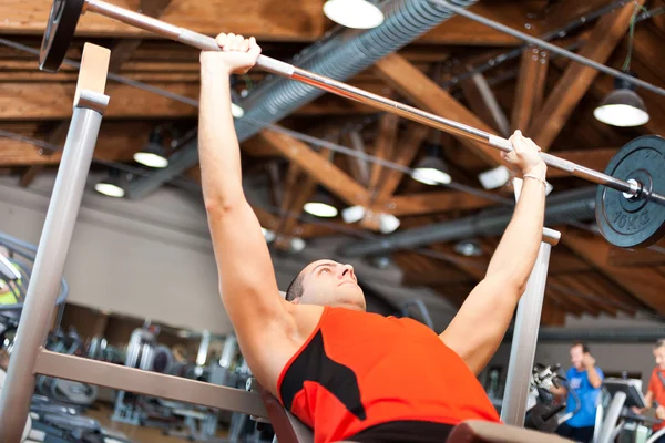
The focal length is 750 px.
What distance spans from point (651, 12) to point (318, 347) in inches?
176

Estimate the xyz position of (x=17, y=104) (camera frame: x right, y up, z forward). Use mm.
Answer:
(-3062, 1135, 7293)

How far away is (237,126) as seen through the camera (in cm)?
735

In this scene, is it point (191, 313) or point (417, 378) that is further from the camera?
point (191, 313)

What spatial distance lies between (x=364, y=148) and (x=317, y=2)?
14.5 feet

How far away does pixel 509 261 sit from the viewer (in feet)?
6.07

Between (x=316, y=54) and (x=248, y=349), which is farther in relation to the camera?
(x=316, y=54)

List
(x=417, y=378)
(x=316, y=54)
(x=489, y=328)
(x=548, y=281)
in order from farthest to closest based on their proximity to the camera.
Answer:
(x=548, y=281) → (x=316, y=54) → (x=489, y=328) → (x=417, y=378)

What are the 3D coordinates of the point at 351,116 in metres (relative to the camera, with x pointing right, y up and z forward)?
(0.22, 1.20, 8.62)

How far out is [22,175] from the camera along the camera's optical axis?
10633 mm

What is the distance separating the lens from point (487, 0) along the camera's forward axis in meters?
5.53

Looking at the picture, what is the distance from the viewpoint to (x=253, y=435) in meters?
7.66

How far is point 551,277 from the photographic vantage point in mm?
11305

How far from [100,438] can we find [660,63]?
497 centimetres

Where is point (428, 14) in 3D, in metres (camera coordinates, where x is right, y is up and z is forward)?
(0.54, 1.16, 4.23)

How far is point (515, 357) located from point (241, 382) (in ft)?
20.4

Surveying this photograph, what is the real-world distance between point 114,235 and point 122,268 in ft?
1.72

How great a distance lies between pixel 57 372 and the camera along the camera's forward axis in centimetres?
147

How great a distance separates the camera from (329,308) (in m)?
1.60

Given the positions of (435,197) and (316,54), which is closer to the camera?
(316,54)

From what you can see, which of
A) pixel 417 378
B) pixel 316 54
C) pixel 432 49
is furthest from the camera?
pixel 432 49

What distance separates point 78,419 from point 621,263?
6800 mm

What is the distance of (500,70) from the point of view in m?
7.09
